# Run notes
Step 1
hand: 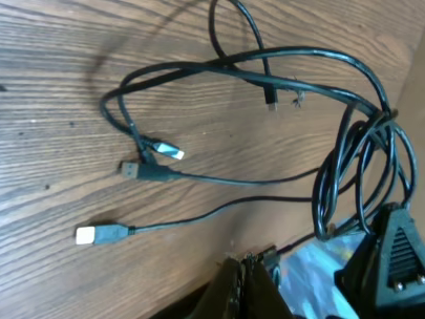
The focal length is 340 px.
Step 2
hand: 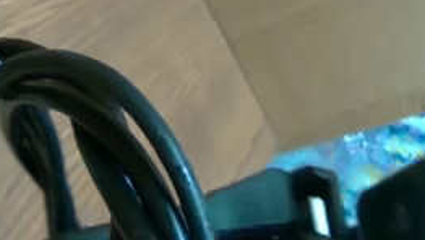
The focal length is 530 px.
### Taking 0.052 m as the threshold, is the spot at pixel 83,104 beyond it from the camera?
yes

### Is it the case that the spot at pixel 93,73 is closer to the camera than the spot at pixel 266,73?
yes

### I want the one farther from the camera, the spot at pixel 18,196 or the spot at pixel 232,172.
spot at pixel 232,172

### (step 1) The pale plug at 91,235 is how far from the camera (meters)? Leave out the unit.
0.293

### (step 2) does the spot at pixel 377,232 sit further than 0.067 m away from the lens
yes

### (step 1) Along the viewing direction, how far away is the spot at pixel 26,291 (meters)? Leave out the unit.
0.277

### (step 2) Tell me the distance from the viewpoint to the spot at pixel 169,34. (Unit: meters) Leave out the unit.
0.685

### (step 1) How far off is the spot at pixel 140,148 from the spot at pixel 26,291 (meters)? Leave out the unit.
0.139

